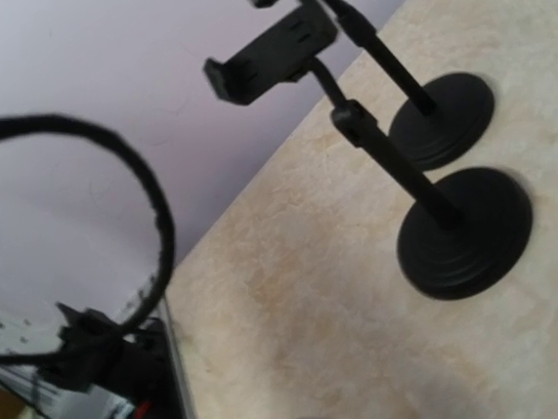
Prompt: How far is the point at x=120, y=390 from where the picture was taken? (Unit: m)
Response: 0.560

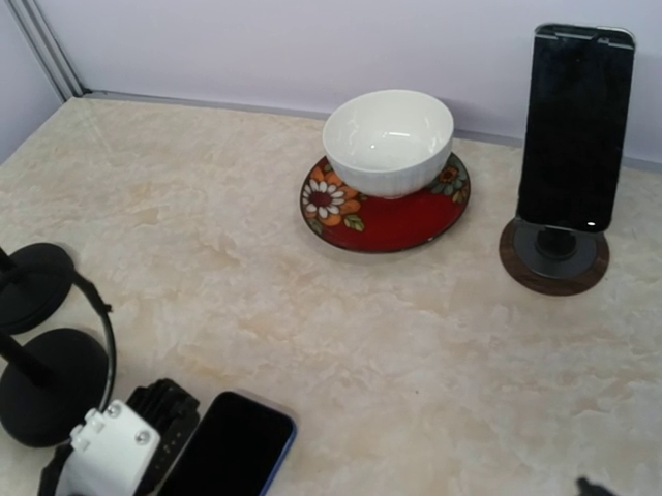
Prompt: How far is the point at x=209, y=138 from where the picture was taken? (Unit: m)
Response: 0.630

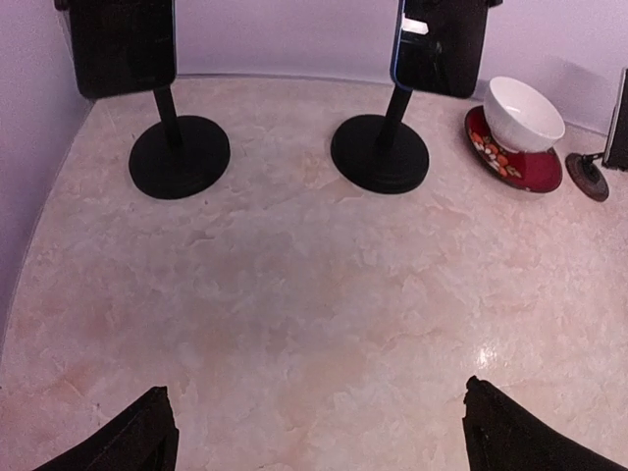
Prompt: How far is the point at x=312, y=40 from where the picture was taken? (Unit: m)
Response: 0.421

